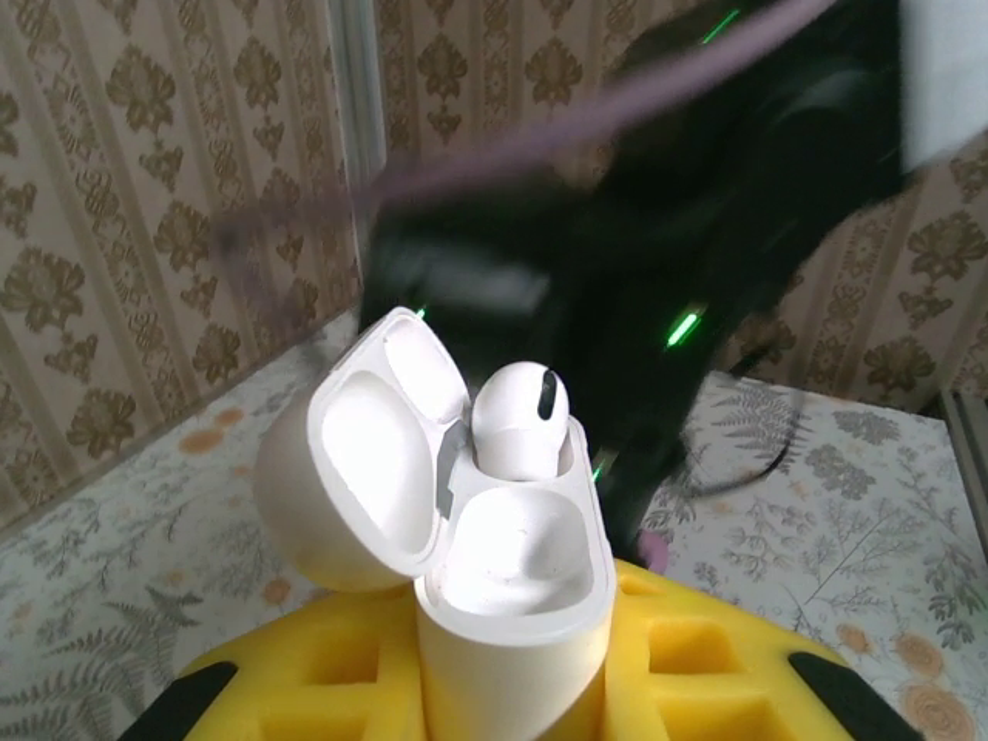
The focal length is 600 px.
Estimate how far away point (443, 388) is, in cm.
9.6
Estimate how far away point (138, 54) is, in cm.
52.2
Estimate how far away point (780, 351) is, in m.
0.708
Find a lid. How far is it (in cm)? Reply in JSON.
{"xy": [382, 412], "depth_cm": 7.2}
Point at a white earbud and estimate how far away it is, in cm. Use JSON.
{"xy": [519, 423], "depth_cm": 8.4}
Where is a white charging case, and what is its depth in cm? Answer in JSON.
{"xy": [513, 575], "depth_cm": 6.8}
